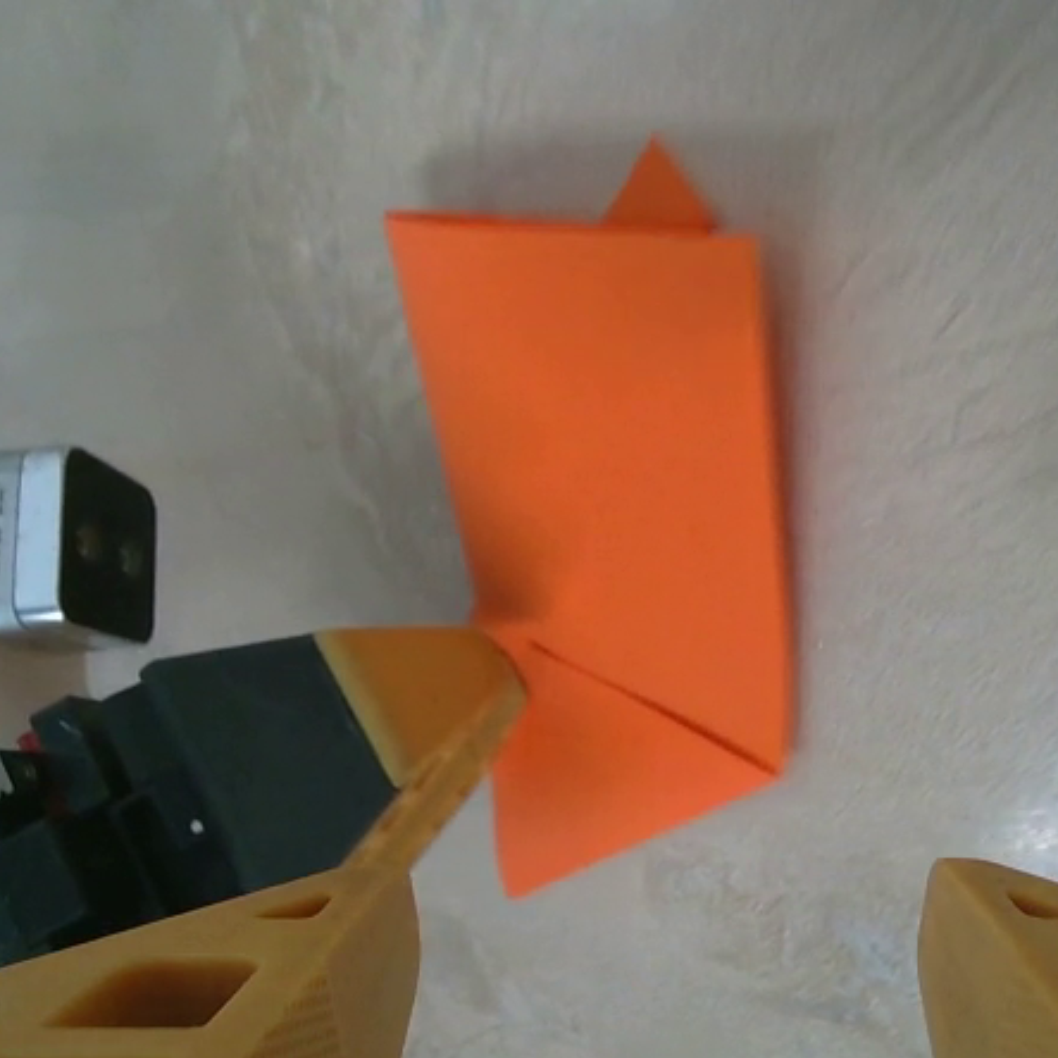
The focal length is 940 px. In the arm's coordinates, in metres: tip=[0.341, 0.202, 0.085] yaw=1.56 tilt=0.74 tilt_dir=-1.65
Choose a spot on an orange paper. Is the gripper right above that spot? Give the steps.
Orange paper: pixel (592, 356)
Spot straight below the gripper: (998, 644)
Error right in the picture ≈ -0.079 m
Error up in the picture ≈ 0.034 m
Picture right, in the arm's axes = (cos(yaw), sin(yaw)) = (cos(1.56), sin(1.56)) = (0.011, 1.000)
Picture up, in the arm's axes = (-sin(yaw), cos(yaw)) = (-1.000, 0.011)
Move = error right × picture right + error up × picture up = -0.079 × (0.011, 1.000) + 0.034 × (-1.000, 0.011) = (-0.035, -0.079) m
New position = tip + move = (0.341, 0.202) + (-0.035, -0.079) = (0.306, 0.123) m
Distance to move = √((-0.035)² + (-0.079)²) = 0.086 m
Lined up (within 0.02 m)? 0.086 ≥ 0.02, so no
